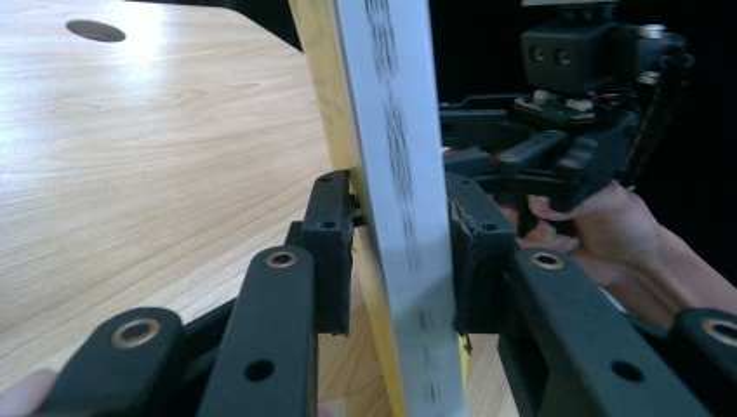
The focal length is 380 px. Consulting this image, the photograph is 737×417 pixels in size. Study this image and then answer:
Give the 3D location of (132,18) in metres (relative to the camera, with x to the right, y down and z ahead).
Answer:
(-0.277, -0.224, 0.439)

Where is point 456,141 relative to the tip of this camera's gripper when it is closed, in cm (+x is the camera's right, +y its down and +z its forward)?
(4.2, -4.7, 10.8)

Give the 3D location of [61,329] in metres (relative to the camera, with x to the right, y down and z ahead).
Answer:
(-0.140, 0.055, 0.170)

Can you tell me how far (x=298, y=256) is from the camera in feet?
0.25

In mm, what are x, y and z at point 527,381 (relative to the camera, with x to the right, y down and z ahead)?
(29, 32, 69)

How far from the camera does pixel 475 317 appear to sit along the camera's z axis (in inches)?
3.42

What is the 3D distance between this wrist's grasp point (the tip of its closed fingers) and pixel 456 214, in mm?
26

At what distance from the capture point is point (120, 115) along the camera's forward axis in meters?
0.30

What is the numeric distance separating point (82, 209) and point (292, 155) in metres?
0.17

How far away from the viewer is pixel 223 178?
0.29 m

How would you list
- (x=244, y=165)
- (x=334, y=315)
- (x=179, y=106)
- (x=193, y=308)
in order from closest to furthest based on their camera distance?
(x=334, y=315), (x=193, y=308), (x=244, y=165), (x=179, y=106)

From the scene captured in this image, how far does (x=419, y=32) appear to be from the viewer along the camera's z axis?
2.87 inches

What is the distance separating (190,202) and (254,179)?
5.7cm

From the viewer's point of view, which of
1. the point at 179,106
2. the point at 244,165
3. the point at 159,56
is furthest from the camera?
the point at 159,56

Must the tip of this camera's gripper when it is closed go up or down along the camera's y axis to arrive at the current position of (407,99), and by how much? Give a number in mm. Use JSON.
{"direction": "up", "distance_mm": 30}

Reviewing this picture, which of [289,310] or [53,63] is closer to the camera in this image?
[289,310]

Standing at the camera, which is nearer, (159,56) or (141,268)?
(141,268)

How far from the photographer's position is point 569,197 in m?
0.17

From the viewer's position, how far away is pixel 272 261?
7.5 centimetres

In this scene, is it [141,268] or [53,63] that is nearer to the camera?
[141,268]

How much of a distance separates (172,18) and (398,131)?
0.53 meters

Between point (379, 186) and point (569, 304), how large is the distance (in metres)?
0.04

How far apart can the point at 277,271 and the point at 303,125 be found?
34.3 cm

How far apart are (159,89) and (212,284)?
0.739 feet

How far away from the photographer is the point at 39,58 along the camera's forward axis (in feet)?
1.03

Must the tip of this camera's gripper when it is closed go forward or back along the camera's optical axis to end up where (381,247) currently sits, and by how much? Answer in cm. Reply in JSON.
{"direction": "back", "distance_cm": 2.9}

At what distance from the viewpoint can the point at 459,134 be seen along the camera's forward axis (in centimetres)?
21.9
